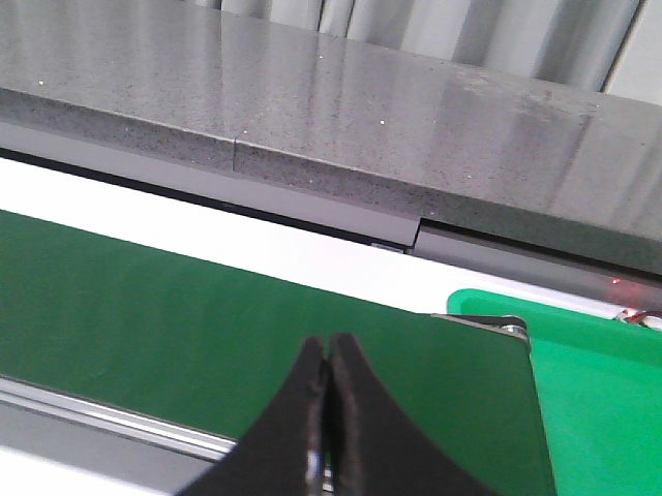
- lens-to-green tray @ (600, 393) distance: 46.4 cm
- depth to the point at (495, 339): 39.7 cm
- the point at (157, 138) vs the point at (388, 400) nearer: the point at (388, 400)
- the point at (460, 162) distance to camera: 62.5 cm
- camera-to-point at (329, 262) distance: 56.8 cm
- depth at the point at (623, 241): 54.1 cm
- depth reading for the point at (368, 193): 56.8 cm
